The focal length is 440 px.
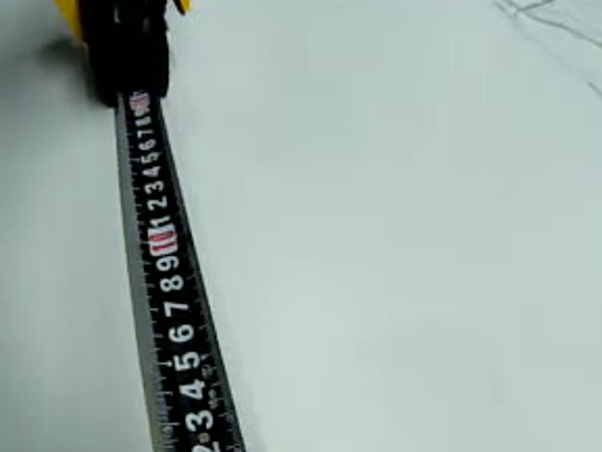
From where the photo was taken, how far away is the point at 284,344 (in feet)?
0.491

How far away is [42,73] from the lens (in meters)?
0.250

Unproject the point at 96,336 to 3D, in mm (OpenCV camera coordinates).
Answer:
(-72, 39, 141)

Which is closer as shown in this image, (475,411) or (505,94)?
(475,411)

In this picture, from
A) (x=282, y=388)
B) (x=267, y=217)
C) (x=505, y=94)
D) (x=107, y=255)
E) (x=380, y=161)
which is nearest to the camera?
(x=282, y=388)

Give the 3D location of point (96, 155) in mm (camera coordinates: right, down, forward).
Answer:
(-100, -37, 200)

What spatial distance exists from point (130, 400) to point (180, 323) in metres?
0.031

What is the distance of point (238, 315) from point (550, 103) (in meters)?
0.295

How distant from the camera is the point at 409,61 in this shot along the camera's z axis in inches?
11.53

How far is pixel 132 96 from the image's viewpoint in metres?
0.220

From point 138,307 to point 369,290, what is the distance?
0.087m

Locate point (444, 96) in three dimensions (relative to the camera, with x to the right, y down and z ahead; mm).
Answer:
(95, -84, 269)

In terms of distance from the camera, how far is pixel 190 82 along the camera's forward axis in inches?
9.64

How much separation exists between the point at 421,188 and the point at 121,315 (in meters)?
0.147

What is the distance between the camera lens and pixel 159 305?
146 mm

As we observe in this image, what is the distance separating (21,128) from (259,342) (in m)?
0.185

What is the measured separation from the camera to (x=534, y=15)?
0.448 meters

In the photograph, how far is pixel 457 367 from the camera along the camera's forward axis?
15.3cm

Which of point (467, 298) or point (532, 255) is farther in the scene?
point (532, 255)

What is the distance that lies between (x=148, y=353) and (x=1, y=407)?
0.059 metres

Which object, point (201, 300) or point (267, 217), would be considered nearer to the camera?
point (201, 300)

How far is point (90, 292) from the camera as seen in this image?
5.98 inches

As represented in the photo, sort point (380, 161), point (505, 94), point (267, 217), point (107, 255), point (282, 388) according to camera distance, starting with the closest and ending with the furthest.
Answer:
point (282, 388), point (107, 255), point (267, 217), point (380, 161), point (505, 94)
